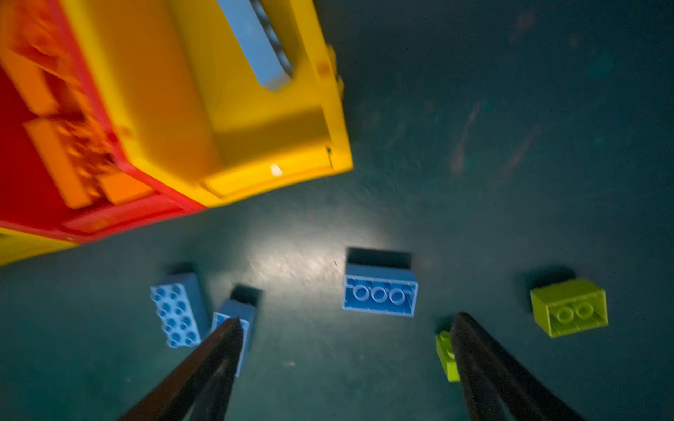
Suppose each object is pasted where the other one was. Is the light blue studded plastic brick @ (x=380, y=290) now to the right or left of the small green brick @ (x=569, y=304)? Right.
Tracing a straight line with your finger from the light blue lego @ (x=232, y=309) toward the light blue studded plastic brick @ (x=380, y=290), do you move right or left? Right.
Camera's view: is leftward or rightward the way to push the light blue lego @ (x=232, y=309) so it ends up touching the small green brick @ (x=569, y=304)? Rightward.
